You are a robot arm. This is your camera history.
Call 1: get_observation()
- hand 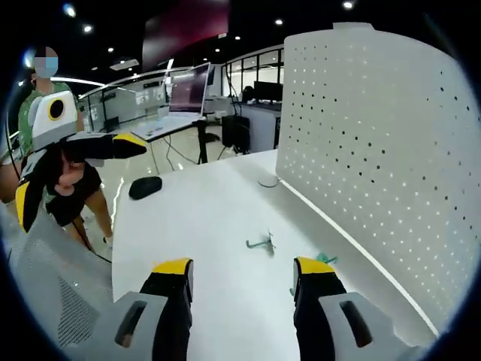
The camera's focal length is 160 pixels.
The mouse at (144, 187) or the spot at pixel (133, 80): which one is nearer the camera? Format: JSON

{"value": "mouse at (144, 187)"}

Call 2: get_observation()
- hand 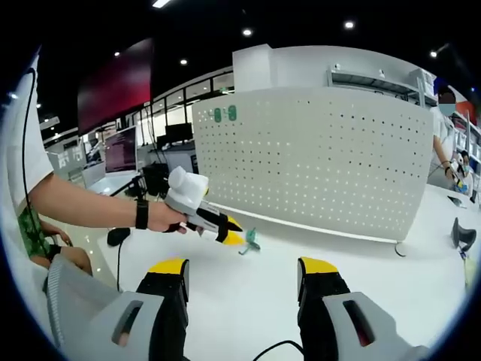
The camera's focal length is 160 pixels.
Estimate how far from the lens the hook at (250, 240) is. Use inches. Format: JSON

{"value_in": 15}

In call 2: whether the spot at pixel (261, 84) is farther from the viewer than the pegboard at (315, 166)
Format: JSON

{"value": true}

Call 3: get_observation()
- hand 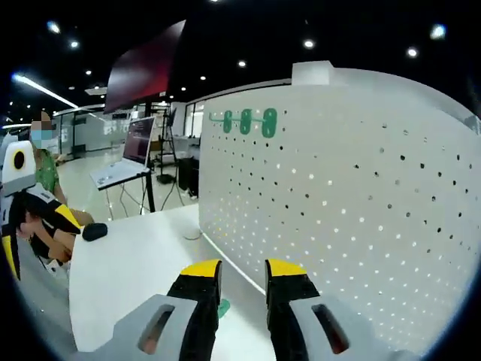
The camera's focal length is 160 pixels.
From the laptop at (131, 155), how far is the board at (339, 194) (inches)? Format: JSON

{"value_in": 35}

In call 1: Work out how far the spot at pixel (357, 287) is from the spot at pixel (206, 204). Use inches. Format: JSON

{"value_in": 13}

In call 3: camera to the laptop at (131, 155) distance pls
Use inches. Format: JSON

{"value_in": 26}

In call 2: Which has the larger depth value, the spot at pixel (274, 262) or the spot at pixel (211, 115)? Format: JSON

{"value": "spot at pixel (211, 115)"}

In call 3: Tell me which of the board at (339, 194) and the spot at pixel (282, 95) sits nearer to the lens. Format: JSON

{"value": "board at (339, 194)"}

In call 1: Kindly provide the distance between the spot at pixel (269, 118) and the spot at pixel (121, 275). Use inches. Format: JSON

{"value_in": 89}

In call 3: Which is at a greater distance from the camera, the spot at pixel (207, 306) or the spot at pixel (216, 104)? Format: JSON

{"value": "spot at pixel (216, 104)"}

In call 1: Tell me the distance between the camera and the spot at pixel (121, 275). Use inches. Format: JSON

{"value_in": 7}

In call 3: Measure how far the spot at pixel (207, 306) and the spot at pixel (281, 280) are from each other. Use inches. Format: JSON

{"value_in": 2}

